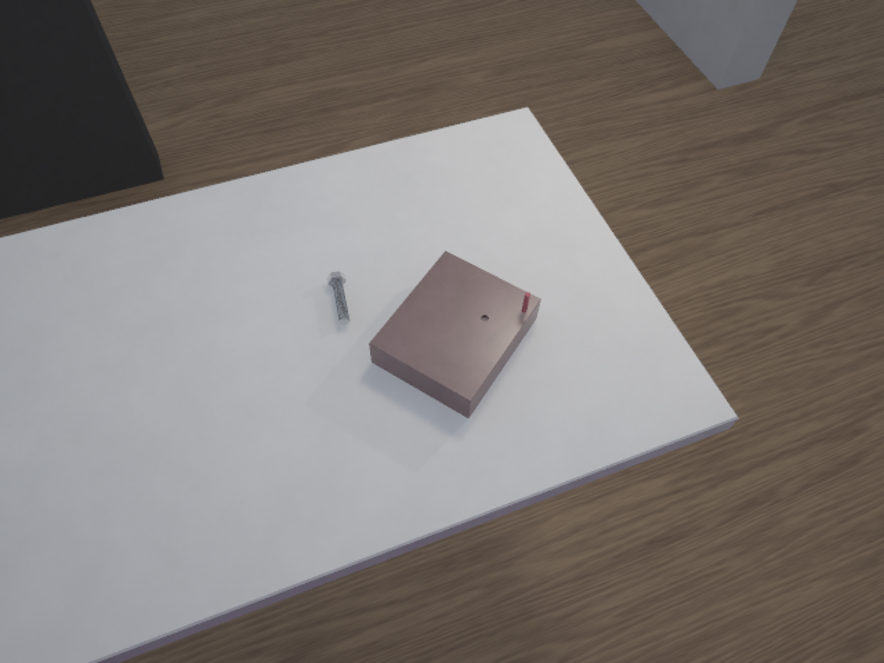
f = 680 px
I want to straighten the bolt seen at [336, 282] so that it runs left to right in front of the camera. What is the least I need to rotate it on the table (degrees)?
77

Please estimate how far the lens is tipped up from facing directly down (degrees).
33

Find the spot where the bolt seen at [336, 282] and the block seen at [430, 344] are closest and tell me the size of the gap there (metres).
0.05

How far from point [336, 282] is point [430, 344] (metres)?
0.15

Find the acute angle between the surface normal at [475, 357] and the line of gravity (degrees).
0

